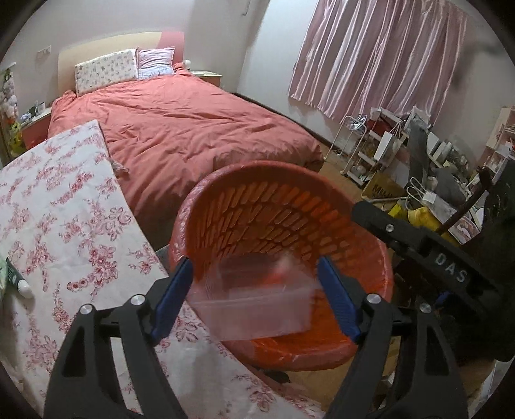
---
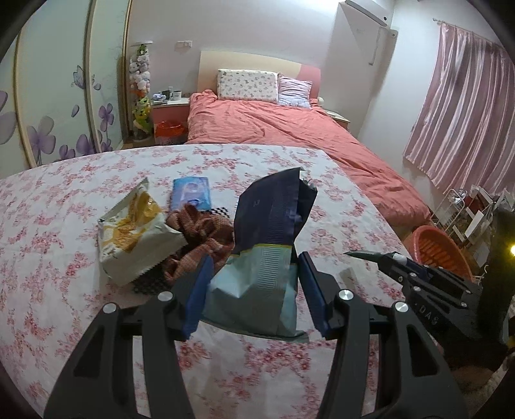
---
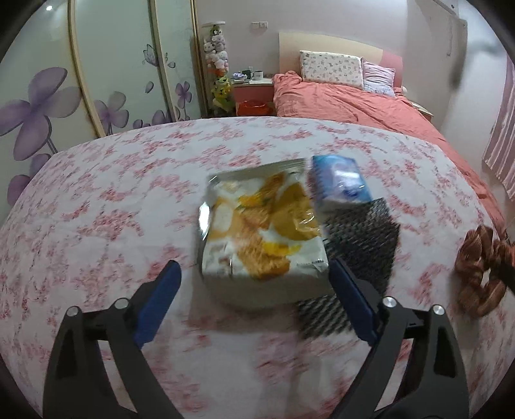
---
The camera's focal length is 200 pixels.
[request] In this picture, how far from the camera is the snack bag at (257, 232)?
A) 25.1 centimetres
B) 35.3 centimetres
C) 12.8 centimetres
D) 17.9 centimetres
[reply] C
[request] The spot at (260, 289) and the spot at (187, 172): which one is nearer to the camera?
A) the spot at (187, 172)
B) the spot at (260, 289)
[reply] B
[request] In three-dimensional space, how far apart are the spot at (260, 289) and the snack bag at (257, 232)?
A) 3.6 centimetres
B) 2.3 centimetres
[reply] A
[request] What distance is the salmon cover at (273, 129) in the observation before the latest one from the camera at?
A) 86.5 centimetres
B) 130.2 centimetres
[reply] B
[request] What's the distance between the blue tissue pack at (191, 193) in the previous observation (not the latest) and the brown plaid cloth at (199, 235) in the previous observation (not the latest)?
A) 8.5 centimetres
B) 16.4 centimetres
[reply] A
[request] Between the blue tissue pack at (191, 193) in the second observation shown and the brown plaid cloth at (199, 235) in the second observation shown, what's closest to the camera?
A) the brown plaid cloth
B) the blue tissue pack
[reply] A
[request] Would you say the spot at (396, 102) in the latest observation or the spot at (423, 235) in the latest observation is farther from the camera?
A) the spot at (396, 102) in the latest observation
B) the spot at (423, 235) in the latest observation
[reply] A
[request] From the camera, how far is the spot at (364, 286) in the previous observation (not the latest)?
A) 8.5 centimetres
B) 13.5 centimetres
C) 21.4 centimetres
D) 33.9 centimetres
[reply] C
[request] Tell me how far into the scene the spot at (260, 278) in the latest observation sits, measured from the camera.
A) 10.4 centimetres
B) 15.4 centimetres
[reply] A
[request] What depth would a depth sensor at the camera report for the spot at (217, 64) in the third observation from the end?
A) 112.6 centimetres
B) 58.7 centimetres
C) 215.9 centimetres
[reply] C
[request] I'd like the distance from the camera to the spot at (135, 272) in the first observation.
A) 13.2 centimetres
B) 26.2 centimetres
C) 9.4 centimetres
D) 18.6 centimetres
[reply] A
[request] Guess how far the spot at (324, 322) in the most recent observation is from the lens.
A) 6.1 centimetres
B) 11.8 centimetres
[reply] B
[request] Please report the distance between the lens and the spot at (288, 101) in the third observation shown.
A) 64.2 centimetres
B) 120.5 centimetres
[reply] B
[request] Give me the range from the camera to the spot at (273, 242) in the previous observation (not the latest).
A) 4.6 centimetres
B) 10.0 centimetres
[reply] B
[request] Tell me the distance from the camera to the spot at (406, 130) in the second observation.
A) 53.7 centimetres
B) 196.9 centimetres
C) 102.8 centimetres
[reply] B
